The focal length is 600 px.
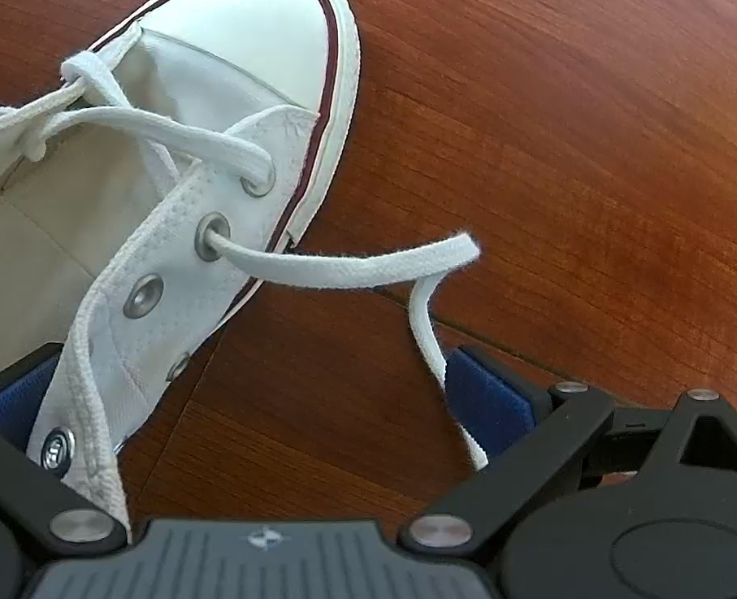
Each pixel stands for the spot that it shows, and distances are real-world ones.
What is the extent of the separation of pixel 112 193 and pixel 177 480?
89 mm

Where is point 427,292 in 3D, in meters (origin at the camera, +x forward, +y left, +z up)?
(0.194, -0.019, 0.002)

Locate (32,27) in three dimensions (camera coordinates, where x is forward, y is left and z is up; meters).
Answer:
(0.190, 0.127, 0.103)

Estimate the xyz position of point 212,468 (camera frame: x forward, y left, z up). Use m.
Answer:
(0.175, 0.045, -0.052)

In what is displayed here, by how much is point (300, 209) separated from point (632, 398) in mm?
140

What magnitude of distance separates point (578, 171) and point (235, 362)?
0.14 meters

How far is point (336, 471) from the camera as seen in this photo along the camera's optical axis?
0.18 metres

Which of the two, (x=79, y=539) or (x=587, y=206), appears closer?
(x=79, y=539)

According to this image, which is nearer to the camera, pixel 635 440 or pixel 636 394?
pixel 635 440

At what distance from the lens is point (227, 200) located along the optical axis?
128 millimetres

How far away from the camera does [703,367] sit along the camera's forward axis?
21.8 centimetres

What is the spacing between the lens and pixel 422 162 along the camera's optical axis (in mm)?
210

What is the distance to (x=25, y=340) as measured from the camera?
13.4 centimetres

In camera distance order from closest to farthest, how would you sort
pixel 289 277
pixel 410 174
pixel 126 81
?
1. pixel 289 277
2. pixel 126 81
3. pixel 410 174

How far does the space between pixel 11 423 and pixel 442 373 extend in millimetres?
130

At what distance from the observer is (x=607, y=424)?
92 millimetres

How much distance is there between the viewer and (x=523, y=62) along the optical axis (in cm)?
23.0

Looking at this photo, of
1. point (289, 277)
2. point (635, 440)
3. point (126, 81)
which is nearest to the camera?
point (635, 440)

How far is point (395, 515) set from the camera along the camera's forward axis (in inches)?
7.22

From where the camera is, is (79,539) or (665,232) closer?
(79,539)

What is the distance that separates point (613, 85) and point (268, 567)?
0.25m

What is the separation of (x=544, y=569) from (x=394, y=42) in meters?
0.21

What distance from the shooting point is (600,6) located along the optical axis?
0.25 metres
